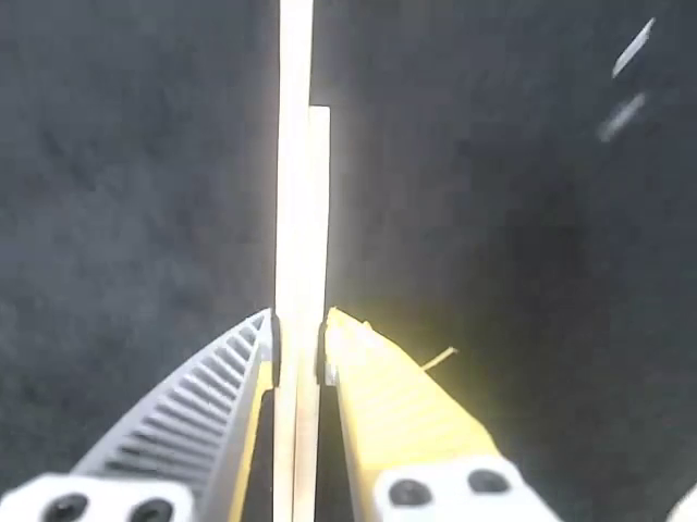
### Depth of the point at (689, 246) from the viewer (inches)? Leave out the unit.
6.2

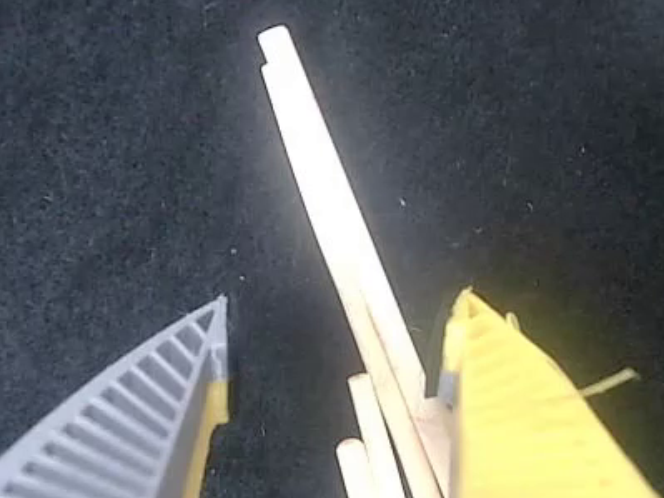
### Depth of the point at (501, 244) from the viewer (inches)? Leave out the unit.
6.2

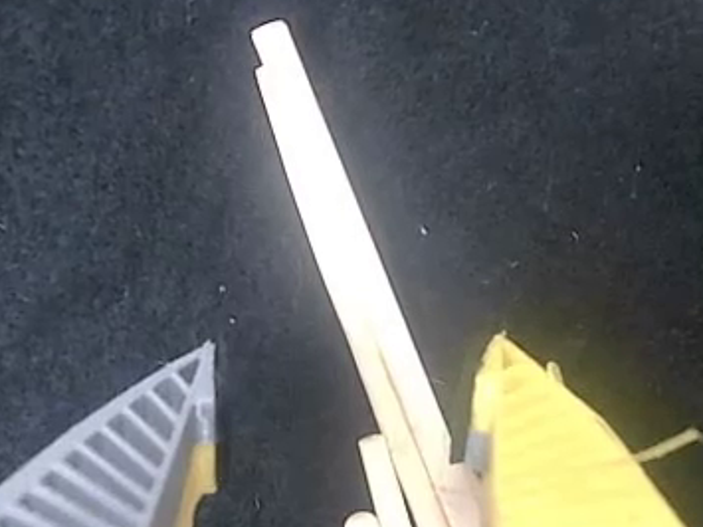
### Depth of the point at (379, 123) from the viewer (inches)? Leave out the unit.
6.1

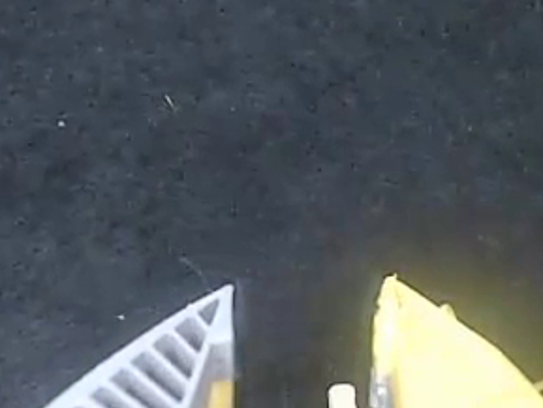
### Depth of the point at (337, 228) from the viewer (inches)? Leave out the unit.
7.5

